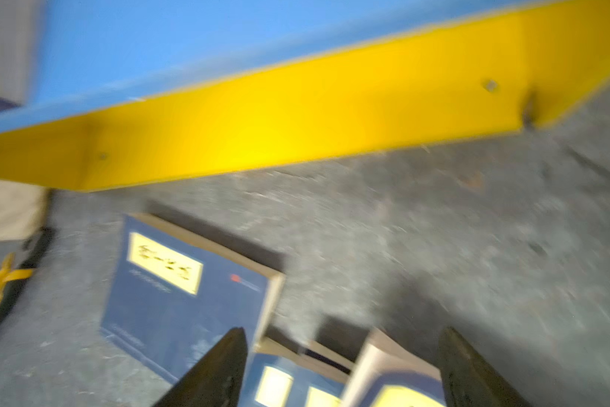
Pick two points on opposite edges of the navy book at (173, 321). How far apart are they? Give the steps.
Actual span ≈ 13.3 cm
Opposite edges: (152, 369), (210, 240)
Span in the image = √((210 − 152)² + (369 − 240)²) = 141 px
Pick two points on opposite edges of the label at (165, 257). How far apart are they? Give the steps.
Actual span ≈ 3.1 cm
Opposite edges: (157, 275), (170, 248)
Span in the image = √((170 − 157)² + (275 − 248)²) = 30 px
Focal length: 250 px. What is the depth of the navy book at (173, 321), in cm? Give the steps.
Distance = focal length × actual span ÷ span in the image = 250 × 13.3 ÷ 141 = 23.6 cm
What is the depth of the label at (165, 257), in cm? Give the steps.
Distance = focal length × actual span ÷ span in the image = 250 × 3.1 ÷ 30 = 25.8 cm
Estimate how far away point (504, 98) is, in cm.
20.0
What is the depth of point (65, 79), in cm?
13.3
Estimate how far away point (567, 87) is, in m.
0.157
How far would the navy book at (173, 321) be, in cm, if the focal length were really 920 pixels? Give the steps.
Distance = focal length × actual span ÷ span in the image = 920 × 13.3 ÷ 141 = 86.8 cm
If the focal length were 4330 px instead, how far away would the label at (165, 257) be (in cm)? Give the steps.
Distance = focal length × actual span ÷ span in the image = 4330 × 3.1 ÷ 30 = 447.4 cm
